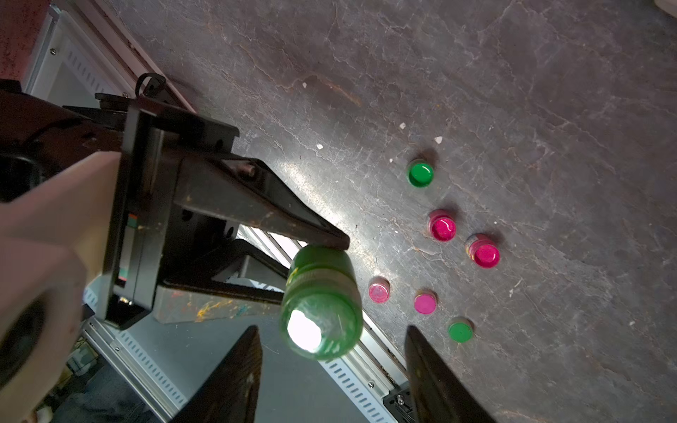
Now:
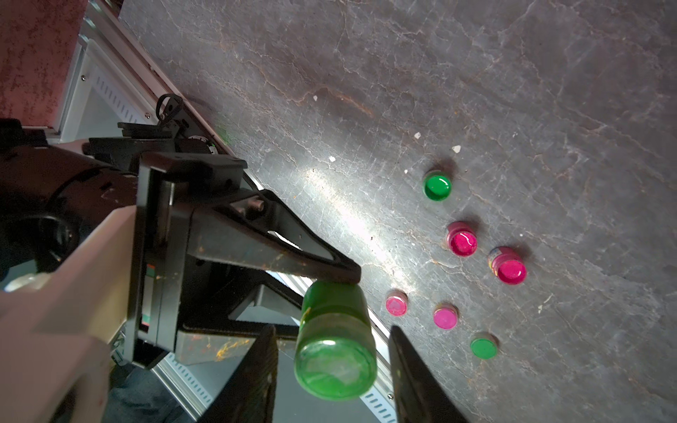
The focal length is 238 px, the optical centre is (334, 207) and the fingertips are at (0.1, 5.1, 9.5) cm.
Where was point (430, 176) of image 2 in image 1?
[413, 164]
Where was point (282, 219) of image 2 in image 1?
[272, 187]
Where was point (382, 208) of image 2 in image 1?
[367, 196]
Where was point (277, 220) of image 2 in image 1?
[267, 189]
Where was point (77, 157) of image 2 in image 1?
[56, 107]
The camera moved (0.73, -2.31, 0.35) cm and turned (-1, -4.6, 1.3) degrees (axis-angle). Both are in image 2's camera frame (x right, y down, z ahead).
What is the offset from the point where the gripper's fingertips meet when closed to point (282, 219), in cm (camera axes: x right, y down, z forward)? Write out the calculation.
In image 1: (272, 187)
Lens distortion: small
With the camera's turn undone = (272, 187) rotated by (1, 4.6, -1.3) degrees = (291, 184)
Disparity in y = 184 − 219 = -35 px
Pixels from centre = 184 − 207 = -23 px
Depth = (focal length × move down − pixels from centre × move ahead) / disparity = (238 × (-2.31) − (-23) × 0.35) / (-35) = (-549.78 − (-8.05)) / (-35) = -541.73 / (-35) = 15.5 cm
Right of the camera = (x − centre x) × depth / focal length = (282 − 334) × 15.5 / 238 = -3.4 cm
Down from the camera = (y − centre y) × depth / focal length = (219 − 207) × 15.5 / 238 = 0.8 cm
From the fingertips = (right, down, depth) − fingertips = (-3.4, 0.8, 15.5) − (0.1, 5.1, 9.5) = (-3.5, -4.3, 6.0) cm
Between the fingers? no
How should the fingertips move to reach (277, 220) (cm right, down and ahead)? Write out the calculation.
In image 1: (267, 189)
Lens distortion: small, but non-square pixels can throw off triangulation
Estimated depth ≈ 14.7 cm
Right of the camera = (x − centre x) × depth / focal length = (277 − 334) × 14.7 / 238 = -3.5 cm
Down from the camera = (y − centre y) × depth / focal length = (220 − 207) × 14.7 / 238 = 0.8 cm
From the fingertips = (right, down, depth) − fingertips = (-3.5, 0.8, 14.7) − (0.1, 5.1, 9.5) = (-3.6, -4.3, 5.2) cm
Between the fingers? no
